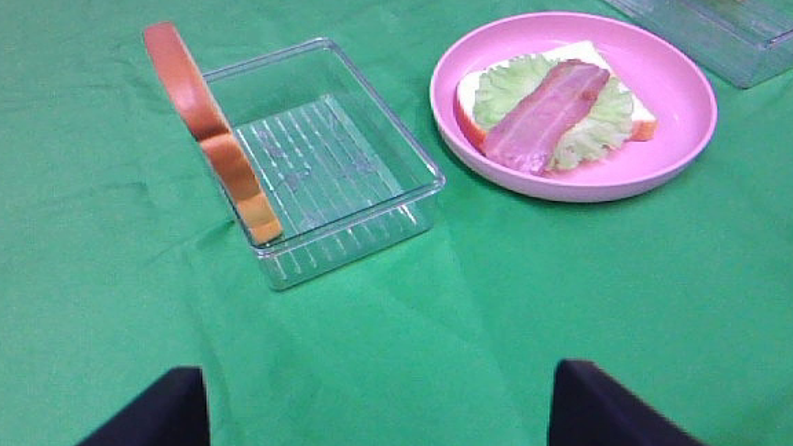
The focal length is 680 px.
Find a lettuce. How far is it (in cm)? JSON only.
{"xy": [606, 128], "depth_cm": 49.4}
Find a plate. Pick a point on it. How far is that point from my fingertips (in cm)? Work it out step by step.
Where the fingertips would meet: pixel (375, 411), depth: about 12.1 cm
Plate: pixel (661, 76), depth: about 54.9 cm
Ahead = object depth - fingertip depth = 54.9 - 12.1 = 42.8 cm
Right of the fingertips: about 22.9 cm
Down from the fingertips: about -15.7 cm
Total distance = sqrt(ahead^2 + right^2 + down^2) = sqrt(42.8^2 + 22.9^2 + (-15.7)^2) = 51.0 cm
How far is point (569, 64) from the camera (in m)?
0.531
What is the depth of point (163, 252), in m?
0.471
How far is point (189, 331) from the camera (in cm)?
42.7
